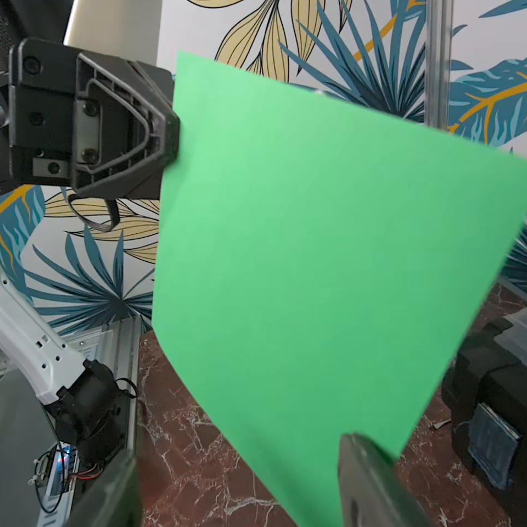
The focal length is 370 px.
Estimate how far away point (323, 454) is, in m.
0.098
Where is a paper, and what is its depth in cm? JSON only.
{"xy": [342, 222], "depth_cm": 8.8}
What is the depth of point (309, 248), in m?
0.096
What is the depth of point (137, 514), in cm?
9.0
